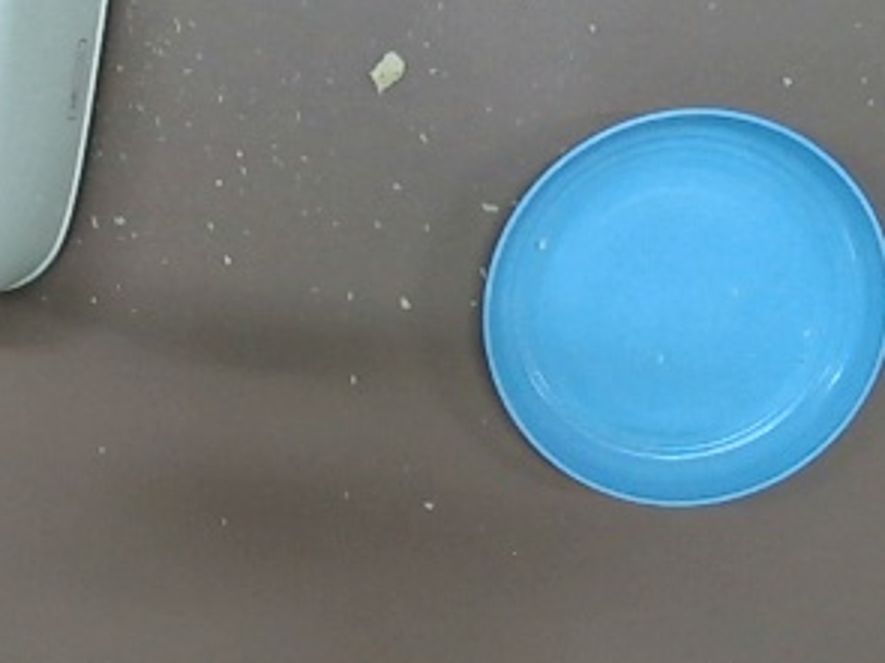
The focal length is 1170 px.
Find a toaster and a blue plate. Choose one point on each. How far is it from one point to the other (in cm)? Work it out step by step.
Toaster: at (7, 31), depth ≈ 43.9 cm
Blue plate: at (688, 304), depth ≈ 58.5 cm
Gap across the image ≈ 31.6 cm
Depth gap = 58.5 − 43.9 = 14.6 cm
Total distance = √(gap across the image² + depth gap²) = √(31.6² + 14.6²) = 34.8 cm
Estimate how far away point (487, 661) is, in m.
0.637
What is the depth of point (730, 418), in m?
0.596
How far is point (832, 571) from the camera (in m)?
0.616
